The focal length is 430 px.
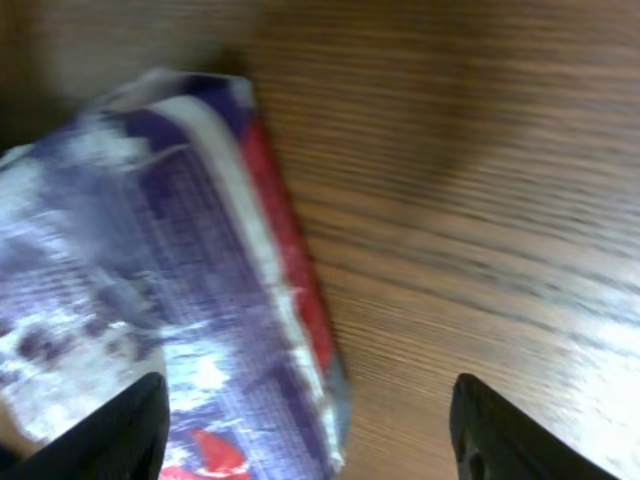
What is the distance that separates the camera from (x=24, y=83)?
150 millimetres

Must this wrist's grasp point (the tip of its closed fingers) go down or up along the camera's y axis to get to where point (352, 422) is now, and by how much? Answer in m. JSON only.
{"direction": "down", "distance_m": 0.039}

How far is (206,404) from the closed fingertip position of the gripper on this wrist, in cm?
3.6

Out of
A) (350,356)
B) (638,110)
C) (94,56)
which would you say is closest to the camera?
(638,110)

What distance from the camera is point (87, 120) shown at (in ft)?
0.302

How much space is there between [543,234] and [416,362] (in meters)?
0.061

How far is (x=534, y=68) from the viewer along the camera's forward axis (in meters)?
0.091

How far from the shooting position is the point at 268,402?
0.390ft

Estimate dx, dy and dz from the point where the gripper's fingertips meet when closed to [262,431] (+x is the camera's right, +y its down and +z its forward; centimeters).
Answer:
(-1.3, 1.9, 2.6)

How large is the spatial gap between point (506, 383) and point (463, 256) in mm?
47

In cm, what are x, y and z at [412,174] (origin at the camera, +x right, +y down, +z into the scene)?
(2.4, -1.7, 11.3)

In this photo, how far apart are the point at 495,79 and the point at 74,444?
10.4cm

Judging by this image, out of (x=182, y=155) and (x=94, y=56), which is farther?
(x=94, y=56)

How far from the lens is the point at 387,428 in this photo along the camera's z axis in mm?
168

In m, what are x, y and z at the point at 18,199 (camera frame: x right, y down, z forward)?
(-0.070, -0.009, 0.097)

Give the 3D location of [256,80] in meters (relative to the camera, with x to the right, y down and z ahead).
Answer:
(-0.017, -0.043, 0.116)

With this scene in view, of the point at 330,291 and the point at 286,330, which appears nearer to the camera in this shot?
the point at 286,330

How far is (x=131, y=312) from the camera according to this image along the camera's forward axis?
104 millimetres

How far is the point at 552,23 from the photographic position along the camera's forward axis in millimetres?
86

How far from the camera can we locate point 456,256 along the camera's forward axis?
0.120 meters

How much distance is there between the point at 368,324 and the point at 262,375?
43mm

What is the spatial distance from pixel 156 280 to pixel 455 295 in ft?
0.269

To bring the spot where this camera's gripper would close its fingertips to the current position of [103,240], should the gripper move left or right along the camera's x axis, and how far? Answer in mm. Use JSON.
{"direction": "left", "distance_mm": 46}

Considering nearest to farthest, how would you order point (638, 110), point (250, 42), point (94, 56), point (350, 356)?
point (638, 110) → point (250, 42) → point (94, 56) → point (350, 356)

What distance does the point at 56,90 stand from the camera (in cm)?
14.5

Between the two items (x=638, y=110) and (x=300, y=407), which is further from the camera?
(x=300, y=407)

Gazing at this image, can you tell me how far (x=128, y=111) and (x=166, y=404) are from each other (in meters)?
0.065
